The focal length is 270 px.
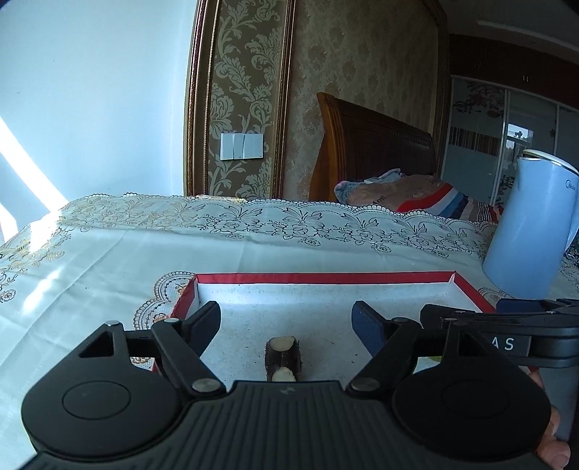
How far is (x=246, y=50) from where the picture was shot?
73.7cm

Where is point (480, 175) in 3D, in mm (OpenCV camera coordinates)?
(2498, -837, 2763)

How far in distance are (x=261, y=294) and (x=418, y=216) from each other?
481 mm

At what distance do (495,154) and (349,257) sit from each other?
3.510 m

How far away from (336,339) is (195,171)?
70.5cm

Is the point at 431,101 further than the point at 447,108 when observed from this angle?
No

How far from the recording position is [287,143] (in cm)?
108.2

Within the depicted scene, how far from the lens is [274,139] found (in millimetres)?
970

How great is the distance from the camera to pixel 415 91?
5.993 ft

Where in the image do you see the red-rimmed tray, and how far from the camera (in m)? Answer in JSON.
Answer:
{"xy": [326, 278], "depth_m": 0.279}

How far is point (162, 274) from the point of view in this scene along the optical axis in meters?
0.304

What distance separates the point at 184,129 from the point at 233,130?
0.180 meters

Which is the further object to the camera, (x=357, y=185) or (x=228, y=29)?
(x=357, y=185)

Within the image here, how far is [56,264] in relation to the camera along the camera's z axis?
28.3cm

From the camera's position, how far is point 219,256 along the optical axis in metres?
0.358

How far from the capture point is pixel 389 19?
128.4cm

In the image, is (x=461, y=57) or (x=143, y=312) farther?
(x=461, y=57)

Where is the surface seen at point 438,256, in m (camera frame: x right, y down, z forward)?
(0.262, 0.028, 0.418)
